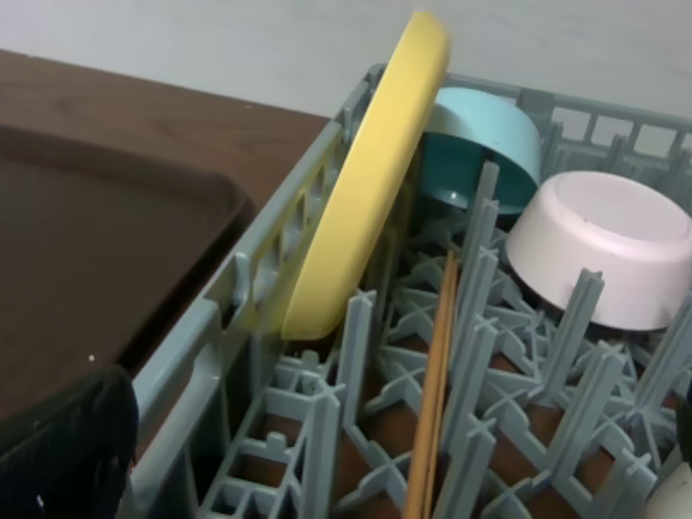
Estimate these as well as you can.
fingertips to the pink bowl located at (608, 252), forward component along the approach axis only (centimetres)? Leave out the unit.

19.4

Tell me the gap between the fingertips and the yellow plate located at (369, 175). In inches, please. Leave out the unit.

5.6

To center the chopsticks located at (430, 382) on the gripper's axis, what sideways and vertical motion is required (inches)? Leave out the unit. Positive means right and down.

[0.6, 4.9]

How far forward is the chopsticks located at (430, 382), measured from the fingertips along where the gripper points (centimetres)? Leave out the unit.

14.6

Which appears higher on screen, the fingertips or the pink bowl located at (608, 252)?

The pink bowl located at (608, 252).

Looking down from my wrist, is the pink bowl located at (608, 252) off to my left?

No.

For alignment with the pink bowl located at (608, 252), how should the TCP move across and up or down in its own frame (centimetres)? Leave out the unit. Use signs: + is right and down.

[11.3, 7.6]

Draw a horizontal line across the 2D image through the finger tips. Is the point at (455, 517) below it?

Yes.

